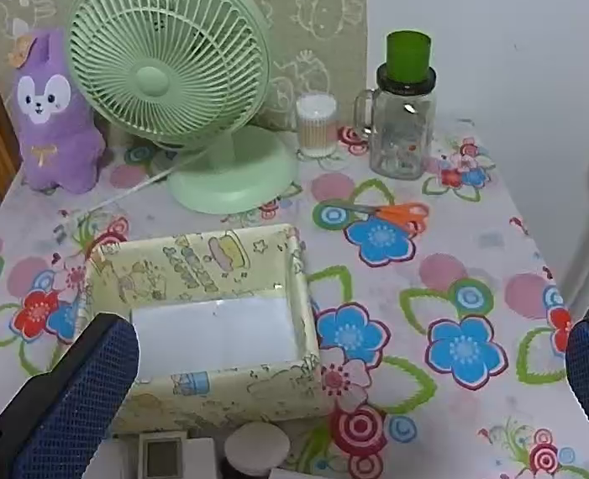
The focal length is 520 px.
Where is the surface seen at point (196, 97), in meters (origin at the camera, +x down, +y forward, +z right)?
(-0.133, 0.478, -0.096)

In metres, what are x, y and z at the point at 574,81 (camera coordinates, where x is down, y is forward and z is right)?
(-0.249, 0.726, 0.455)

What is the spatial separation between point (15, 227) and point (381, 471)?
0.55 metres

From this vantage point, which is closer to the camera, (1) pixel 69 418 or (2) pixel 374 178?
(1) pixel 69 418

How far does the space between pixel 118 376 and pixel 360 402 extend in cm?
37.7

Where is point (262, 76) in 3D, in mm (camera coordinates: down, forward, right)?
(-156, 482, -33)

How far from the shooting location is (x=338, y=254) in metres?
0.58

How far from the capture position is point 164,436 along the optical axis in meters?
0.42

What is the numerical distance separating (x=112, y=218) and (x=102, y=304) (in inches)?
8.56

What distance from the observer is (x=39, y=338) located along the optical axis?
51.7 cm

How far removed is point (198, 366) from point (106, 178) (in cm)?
35.1

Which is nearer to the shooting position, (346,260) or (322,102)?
(346,260)

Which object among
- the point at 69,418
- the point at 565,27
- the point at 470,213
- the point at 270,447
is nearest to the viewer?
the point at 69,418

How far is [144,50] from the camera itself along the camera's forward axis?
436 mm

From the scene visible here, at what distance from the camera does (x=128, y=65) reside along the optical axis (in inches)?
17.71

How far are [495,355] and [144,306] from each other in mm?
356

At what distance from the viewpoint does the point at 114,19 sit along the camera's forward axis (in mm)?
420

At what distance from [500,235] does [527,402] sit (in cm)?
22.0

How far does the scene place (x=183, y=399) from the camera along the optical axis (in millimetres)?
384

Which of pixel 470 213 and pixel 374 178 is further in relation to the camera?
pixel 374 178

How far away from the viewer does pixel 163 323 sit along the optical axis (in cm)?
51.6

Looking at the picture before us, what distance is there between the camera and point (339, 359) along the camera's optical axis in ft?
1.59

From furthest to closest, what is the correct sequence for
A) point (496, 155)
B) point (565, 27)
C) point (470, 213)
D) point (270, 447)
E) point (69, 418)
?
point (496, 155), point (565, 27), point (470, 213), point (270, 447), point (69, 418)
